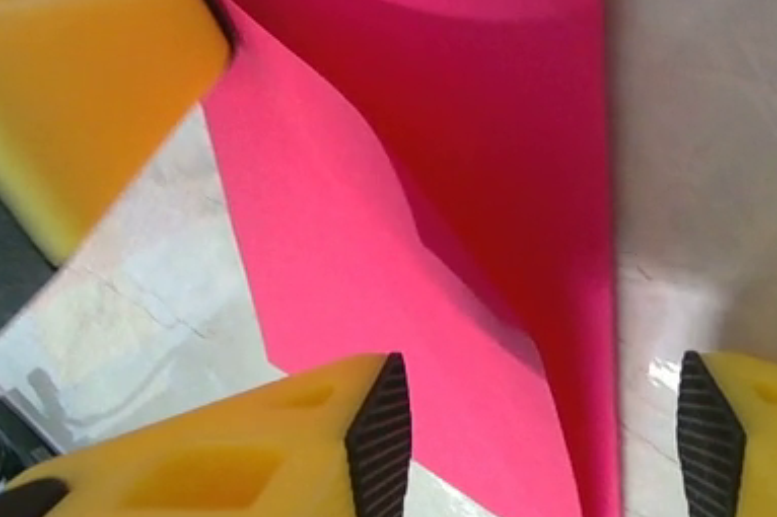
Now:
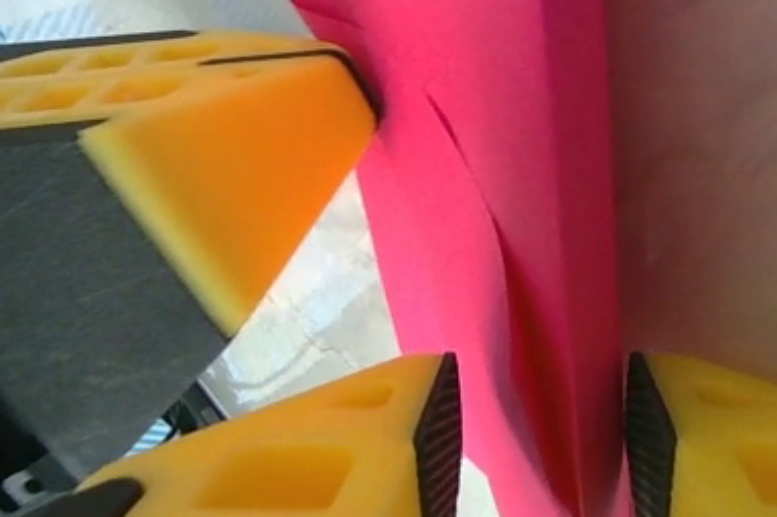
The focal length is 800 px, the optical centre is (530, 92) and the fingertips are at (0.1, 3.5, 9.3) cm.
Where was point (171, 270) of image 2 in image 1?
out of view
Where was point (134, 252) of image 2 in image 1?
out of view
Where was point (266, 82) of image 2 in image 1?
out of view
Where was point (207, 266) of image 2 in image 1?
[33, 185]
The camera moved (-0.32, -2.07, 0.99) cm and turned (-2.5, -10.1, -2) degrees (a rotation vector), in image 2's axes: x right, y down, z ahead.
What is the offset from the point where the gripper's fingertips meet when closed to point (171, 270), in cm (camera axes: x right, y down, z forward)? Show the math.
In image 1: out of view, so can't triangulate
Estimated depth ≈ 10.7 cm
Right of the camera = (x − centre x) × depth / focal length = (171 − 530) × 10.7 / 800 = -4.8 cm
Down from the camera = (y − centre y) × depth / focal length = (270 − 92) × 10.7 / 800 = 2.4 cm
From the fingertips = (right, down, depth) − fingertips = (-4.8, 2.4, 10.7) − (0.1, 3.5, 9.3) = (-4.9, -1.1, 1.4) cm
Between the fingers? no
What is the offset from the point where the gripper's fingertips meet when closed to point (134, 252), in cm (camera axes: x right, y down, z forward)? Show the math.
In image 1: out of view, so can't triangulate
Estimated depth ≈ 10.5 cm
Right of the camera = (x − centre x) × depth / focal length = (134 − 530) × 10.5 / 800 = -5.2 cm
Down from the camera = (y − centre y) × depth / focal length = (252 − 92) × 10.5 / 800 = 2.1 cm
From the fingertips = (right, down, depth) − fingertips = (-5.2, 2.1, 10.5) − (0.1, 3.5, 9.3) = (-5.3, -1.4, 1.2) cm
Between the fingers? no
